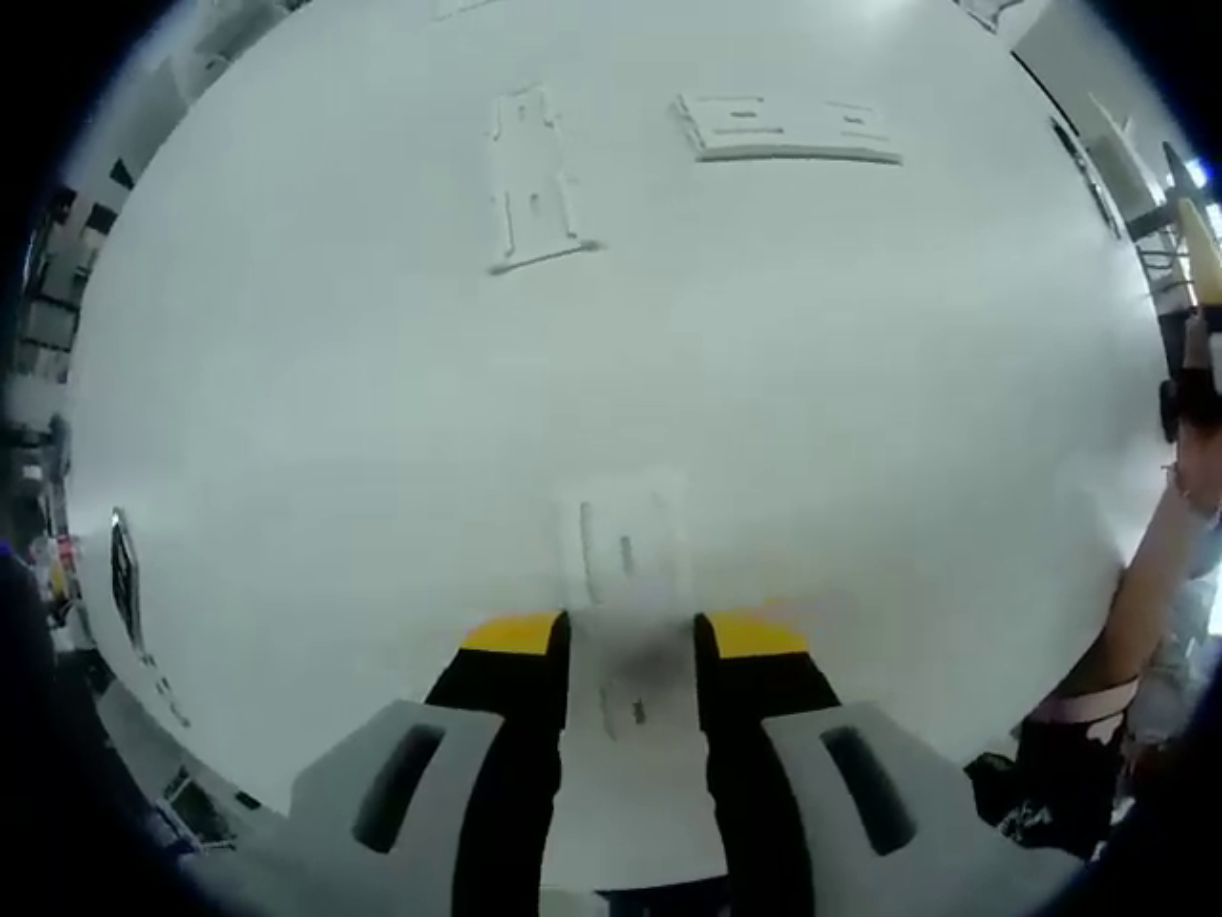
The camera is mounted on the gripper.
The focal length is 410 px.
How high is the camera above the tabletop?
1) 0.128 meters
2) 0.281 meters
1) 0.128 meters
